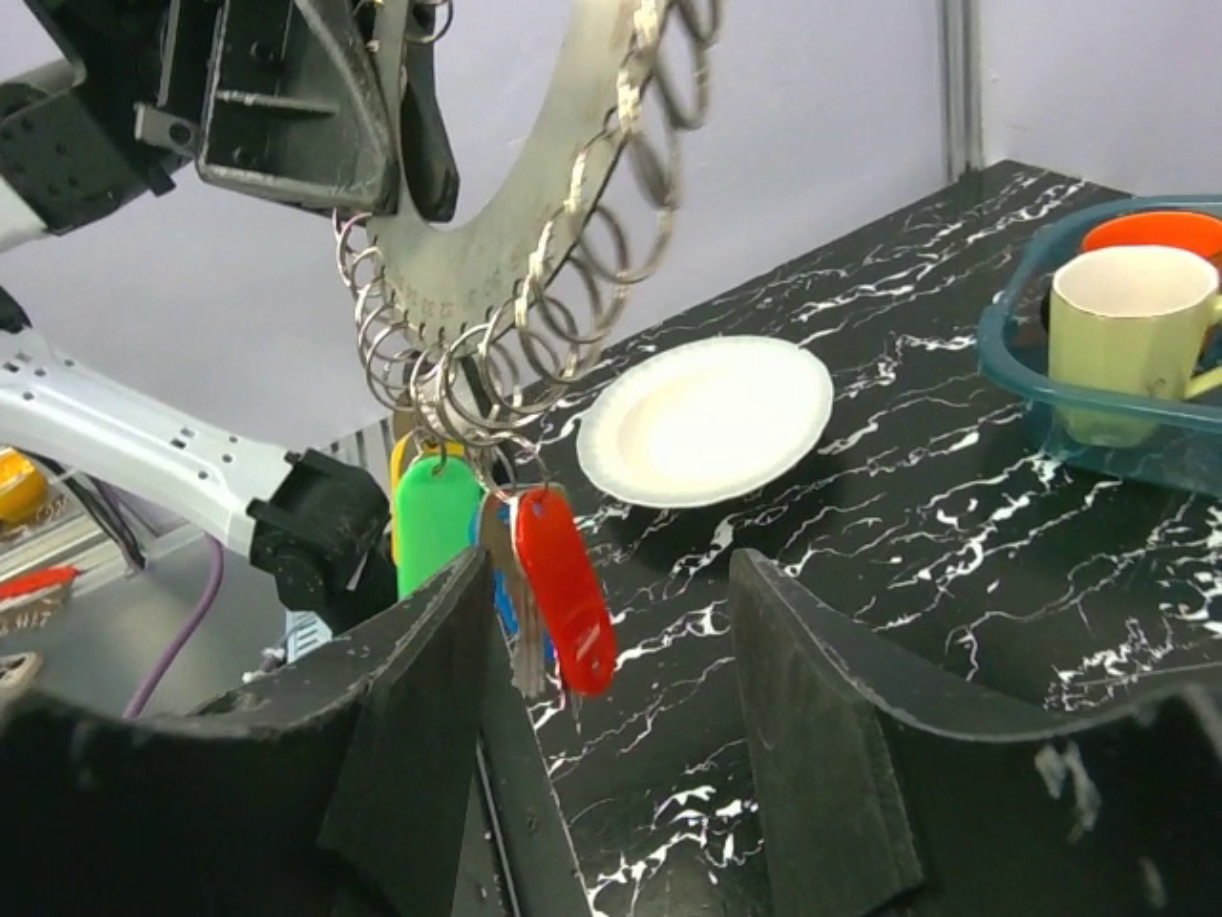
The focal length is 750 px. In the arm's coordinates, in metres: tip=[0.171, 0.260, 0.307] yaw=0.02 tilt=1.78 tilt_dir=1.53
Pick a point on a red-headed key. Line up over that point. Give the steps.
Red-headed key: pixel (554, 558)
Going straight down, the gripper lands: below the picture
Gap right in the picture ≈ -0.013 m
Gap up in the picture ≈ 0.007 m
Picture right, in the arm's axes = (cos(yaw), sin(yaw)) = (cos(0.02), sin(0.02)) = (1.000, 0.020)
Picture up, in the arm's axes = (-sin(yaw), cos(yaw)) = (-0.020, 1.000)
Move = gap right * picture right + gap up * picture up = -0.013 * (1.000, 0.020) + 0.007 * (-0.020, 1.000) = (-0.013, 0.007) m
New position = tip + move = (0.171, 0.260) + (-0.013, 0.007) = (0.158, 0.267) m
Distance to move = sqrt((-0.013)^2 + 0.007^2) = 0.015 m
Lined up already (within 0.02 m)? 0.015 < 0.02, so yes
